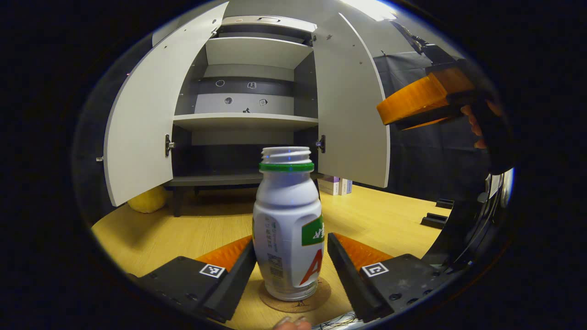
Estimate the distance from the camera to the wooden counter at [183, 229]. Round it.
About 11 in.
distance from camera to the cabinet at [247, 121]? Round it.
I'd estimate 17 in.
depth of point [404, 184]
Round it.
I'd estimate 31 in.
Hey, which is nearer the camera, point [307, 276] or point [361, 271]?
Looks like point [361, 271].
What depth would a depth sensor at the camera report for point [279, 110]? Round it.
Roughly 27 in from the viewpoint.
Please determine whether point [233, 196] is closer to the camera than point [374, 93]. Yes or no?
No
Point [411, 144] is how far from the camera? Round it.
It's 29 in away.
